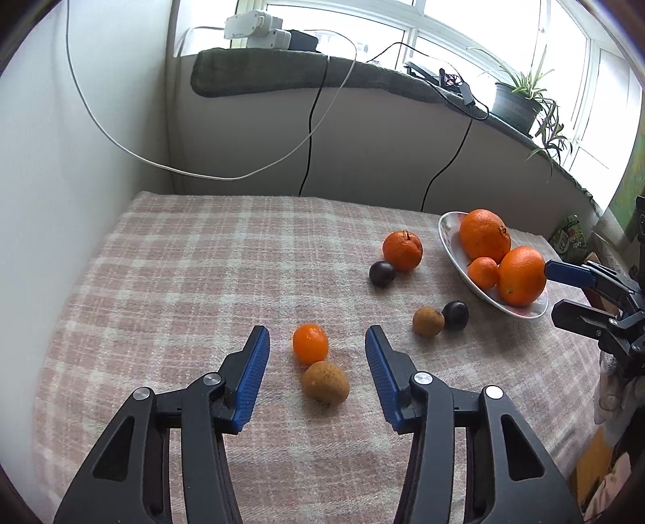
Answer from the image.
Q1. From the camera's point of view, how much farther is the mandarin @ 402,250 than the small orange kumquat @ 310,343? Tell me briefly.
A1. In this image, the mandarin @ 402,250 is behind the small orange kumquat @ 310,343 by roughly 7.0 centimeters.

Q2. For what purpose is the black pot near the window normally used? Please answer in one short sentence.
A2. It is normally used to hold a growing plant and its soil.

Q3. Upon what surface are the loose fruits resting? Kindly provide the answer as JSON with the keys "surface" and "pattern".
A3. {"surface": "cloth-covered table", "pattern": "checked"}

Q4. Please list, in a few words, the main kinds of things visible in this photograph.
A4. Fruit, a dish, cloth, cables, a potted plant, robotic grippers

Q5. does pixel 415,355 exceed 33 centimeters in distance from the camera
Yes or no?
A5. no

